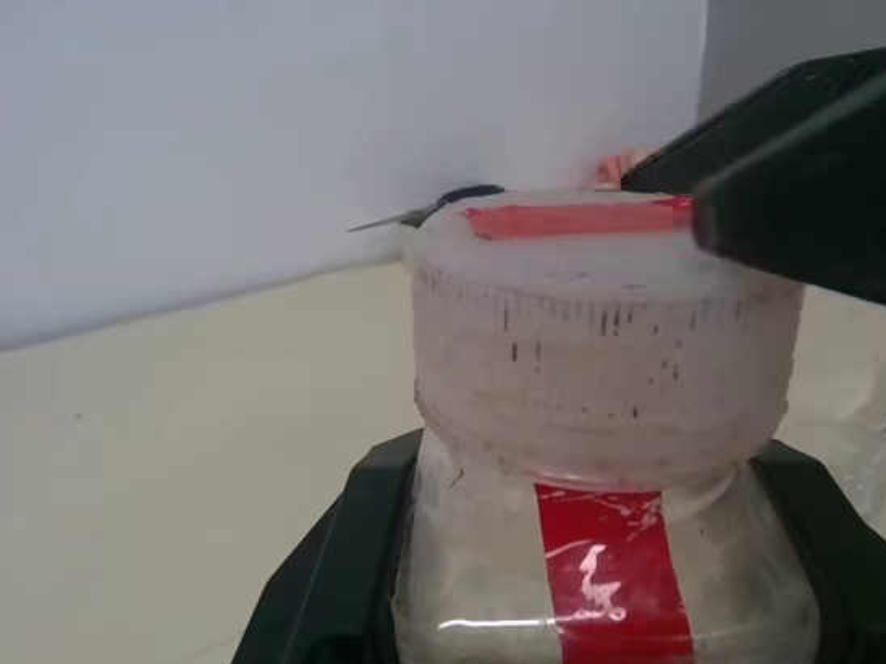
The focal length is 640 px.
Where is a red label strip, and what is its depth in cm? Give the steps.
Position in the image: (615, 606)
Edges: (558, 636), (688, 621)
Size in the image = sqrt((688 - 558)^2 + (636 - 621)^2) = 131 px
Physical size ≈ 1.2 cm
Distance from the camera = focal length * physical size / size in the image = 640 * 1.2 / 131 = 5.9 cm
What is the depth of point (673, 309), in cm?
5.5
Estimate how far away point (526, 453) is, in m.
0.061
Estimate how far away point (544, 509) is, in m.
0.063
